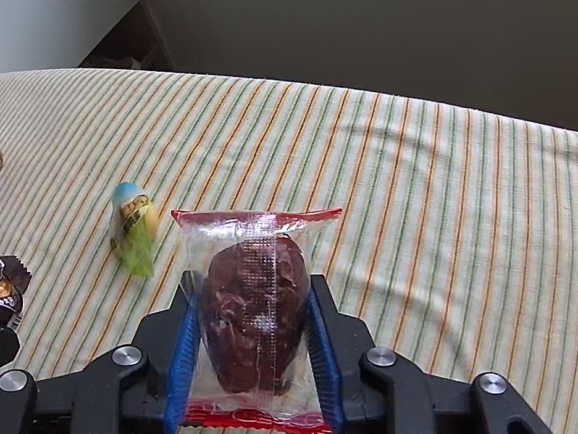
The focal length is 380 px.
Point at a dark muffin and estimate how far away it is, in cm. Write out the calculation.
Pixel: (251, 320)
Endpoints: (200, 312), (305, 315)
Size in the image = √((305 − 200)² + (315 − 312)²) = 105 px
Real size ≈ 2.9 cm
Distance from the camera = focal length × real size / size in the image = 380 × 2.9 / 105 = 10.5 cm
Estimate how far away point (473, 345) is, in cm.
13.1
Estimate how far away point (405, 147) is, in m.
0.193
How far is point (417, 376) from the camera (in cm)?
6.9
